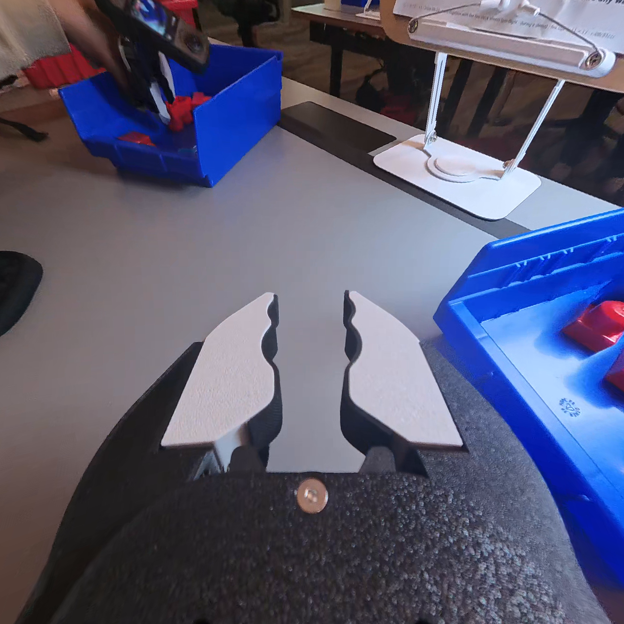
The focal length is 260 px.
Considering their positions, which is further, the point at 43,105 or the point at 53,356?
the point at 43,105

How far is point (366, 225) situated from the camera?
0.350 m

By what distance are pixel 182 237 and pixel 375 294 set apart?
9.95 inches

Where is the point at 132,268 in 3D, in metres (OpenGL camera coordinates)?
(-0.210, 0.051, -0.306)

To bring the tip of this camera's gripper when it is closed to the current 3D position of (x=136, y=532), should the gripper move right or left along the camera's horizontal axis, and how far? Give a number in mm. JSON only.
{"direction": "left", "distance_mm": 30}

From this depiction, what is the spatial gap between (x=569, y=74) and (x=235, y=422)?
415 mm

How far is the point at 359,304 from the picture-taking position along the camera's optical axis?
0.380ft

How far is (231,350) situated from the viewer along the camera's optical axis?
9.0cm

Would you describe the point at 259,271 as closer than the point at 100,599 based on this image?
No

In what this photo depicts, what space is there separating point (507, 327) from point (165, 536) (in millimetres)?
305

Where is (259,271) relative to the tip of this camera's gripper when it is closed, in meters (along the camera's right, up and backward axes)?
(-0.061, 0.038, -0.159)

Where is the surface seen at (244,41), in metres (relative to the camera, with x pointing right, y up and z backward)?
(-0.702, 2.830, -2.738)

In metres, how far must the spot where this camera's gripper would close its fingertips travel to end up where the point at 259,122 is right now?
0.461

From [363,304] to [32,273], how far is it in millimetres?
373

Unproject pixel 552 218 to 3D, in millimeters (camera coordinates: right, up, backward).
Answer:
(329, 129, -359)

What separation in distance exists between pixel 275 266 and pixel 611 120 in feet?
9.681

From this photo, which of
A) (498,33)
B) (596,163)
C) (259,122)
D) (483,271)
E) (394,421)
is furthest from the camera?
(596,163)

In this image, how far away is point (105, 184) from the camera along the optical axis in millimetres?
406

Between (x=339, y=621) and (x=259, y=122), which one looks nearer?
(x=339, y=621)

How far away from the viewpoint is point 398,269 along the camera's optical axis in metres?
0.306

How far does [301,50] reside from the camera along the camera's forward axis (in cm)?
359.4

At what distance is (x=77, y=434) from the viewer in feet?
0.674

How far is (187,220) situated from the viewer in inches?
14.04

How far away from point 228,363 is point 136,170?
480 mm

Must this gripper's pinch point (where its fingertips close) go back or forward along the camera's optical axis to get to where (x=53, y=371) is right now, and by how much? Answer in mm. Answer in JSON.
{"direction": "forward", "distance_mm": 90}

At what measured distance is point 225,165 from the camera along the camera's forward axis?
40.6 centimetres

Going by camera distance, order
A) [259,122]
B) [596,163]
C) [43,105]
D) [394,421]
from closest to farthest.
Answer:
[394,421], [259,122], [43,105], [596,163]
